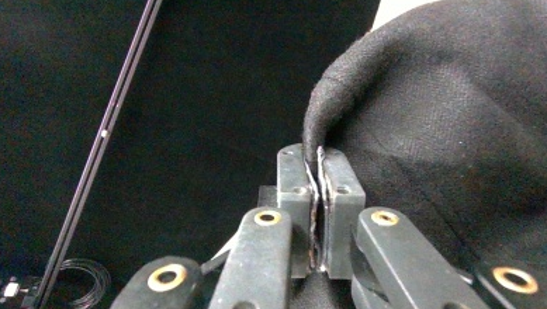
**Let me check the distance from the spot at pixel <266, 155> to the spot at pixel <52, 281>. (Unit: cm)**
90.2 centimeters

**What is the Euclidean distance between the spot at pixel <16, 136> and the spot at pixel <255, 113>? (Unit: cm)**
78.2 centimeters

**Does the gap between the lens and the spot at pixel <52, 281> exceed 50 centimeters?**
yes

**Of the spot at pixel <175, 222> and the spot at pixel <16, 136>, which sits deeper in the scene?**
the spot at pixel <175, 222>

